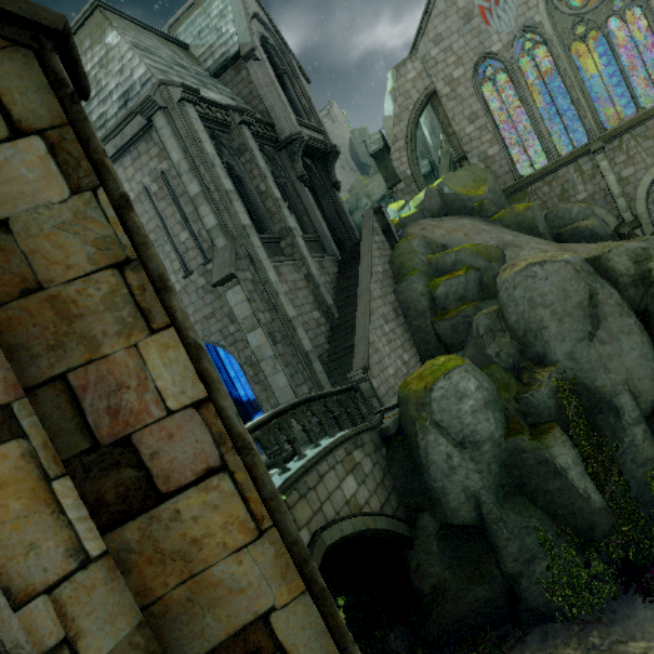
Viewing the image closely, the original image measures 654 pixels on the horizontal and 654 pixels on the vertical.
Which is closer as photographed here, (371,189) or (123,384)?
(123,384)

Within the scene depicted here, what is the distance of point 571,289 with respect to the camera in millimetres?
12641

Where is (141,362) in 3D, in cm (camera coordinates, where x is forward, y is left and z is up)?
(286, 107, -22)

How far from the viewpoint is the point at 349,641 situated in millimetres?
2843

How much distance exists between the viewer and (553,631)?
10.9 meters

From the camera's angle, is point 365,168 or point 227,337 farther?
point 365,168

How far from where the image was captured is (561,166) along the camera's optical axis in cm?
2501

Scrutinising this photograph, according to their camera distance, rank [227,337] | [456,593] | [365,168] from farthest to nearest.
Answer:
[365,168] → [227,337] → [456,593]

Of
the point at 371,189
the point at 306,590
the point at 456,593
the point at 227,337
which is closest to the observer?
the point at 306,590

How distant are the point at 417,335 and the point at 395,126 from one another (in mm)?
15376

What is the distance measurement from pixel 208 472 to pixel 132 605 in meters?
0.80

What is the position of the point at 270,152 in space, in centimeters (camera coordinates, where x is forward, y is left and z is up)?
(2214, 243, 781)

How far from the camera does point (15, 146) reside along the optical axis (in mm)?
2893

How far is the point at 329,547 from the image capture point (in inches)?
361

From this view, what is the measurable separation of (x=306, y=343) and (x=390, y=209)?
14713 millimetres

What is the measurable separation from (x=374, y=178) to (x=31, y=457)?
5283cm

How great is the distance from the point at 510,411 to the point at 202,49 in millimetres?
22200

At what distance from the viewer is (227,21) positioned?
23.3 meters

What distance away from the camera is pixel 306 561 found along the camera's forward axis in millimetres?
2855

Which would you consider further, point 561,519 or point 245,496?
point 561,519

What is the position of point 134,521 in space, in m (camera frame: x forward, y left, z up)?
(2.72, 1.08, -1.11)

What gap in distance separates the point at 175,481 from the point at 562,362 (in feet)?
40.2

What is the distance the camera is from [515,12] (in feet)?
82.2
